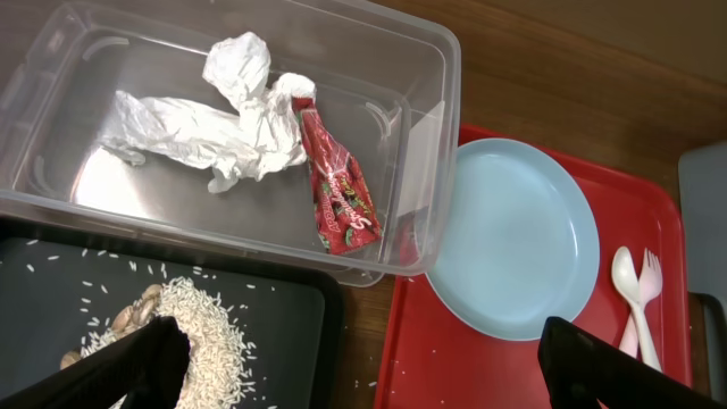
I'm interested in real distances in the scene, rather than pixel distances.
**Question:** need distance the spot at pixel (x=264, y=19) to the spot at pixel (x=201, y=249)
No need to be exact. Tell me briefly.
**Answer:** Approximately 0.19 m.

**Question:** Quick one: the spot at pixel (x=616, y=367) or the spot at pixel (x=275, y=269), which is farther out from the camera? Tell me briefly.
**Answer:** The spot at pixel (x=275, y=269) is the more distant one.

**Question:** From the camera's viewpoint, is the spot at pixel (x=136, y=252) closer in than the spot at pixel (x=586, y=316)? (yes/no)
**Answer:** Yes.

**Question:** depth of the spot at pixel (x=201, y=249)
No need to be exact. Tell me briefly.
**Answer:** Looks like 0.28 m.

